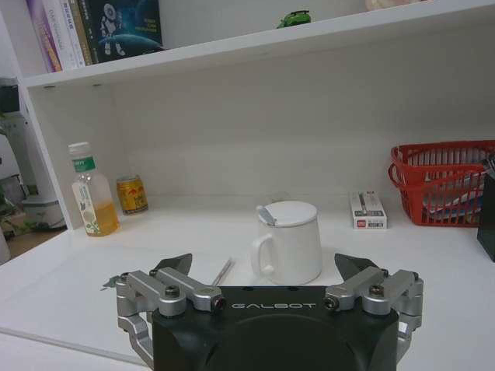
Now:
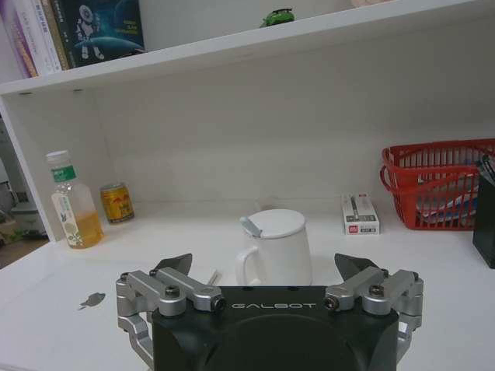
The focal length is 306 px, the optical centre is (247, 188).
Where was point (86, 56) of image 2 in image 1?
[109, 52]
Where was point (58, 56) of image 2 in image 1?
[82, 52]
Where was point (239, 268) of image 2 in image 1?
[254, 255]
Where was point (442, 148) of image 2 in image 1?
[450, 148]
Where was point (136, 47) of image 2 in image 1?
[155, 45]
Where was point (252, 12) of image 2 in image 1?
[267, 13]
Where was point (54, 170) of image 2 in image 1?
[75, 161]
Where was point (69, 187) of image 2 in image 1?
[89, 177]
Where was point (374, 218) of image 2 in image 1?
[381, 214]
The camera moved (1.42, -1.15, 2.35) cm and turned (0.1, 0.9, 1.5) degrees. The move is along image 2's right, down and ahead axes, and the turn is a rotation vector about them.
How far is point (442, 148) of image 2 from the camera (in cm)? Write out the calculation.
In image 1: (450, 148)
Lens distortion: small
Without the rotation = (450, 148) rotated by (-0.1, -0.9, -1.5) degrees = (442, 144)
Disparity in y = 144 - 148 = -4 px, too small to triangulate
Depth ≈ 59.9 cm
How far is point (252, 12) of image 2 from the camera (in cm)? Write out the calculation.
In image 1: (267, 13)
Lens distortion: small
Without the rotation = (267, 13) rotated by (-0.1, -0.9, -1.5) degrees = (258, 13)
Disparity in x = 258 - 252 = 6 px, too small to triangulate
Depth ≈ 63.0 cm
